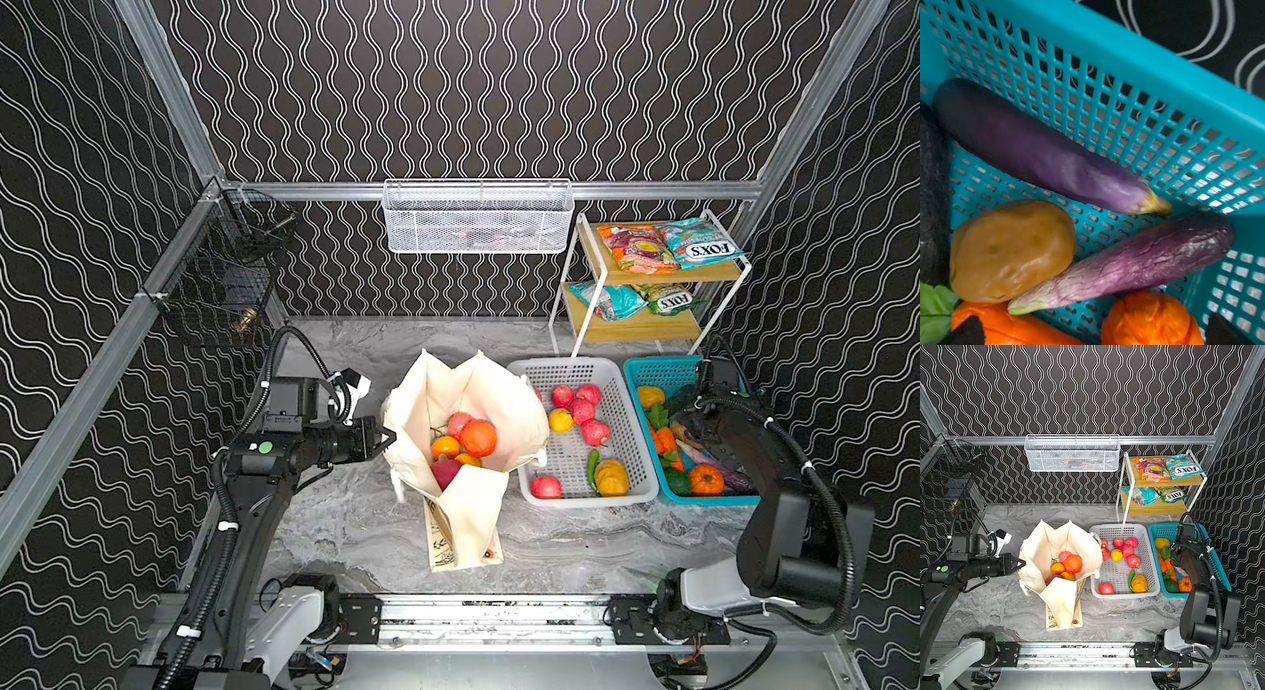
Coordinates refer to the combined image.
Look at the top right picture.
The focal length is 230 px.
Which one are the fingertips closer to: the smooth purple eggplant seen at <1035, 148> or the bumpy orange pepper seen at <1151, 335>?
The bumpy orange pepper.
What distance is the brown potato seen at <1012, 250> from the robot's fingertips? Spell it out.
Three inches.
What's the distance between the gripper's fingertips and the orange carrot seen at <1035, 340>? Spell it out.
Four inches.
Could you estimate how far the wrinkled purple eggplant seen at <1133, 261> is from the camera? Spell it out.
Seven inches.
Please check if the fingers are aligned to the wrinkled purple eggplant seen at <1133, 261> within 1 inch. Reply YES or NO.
NO.
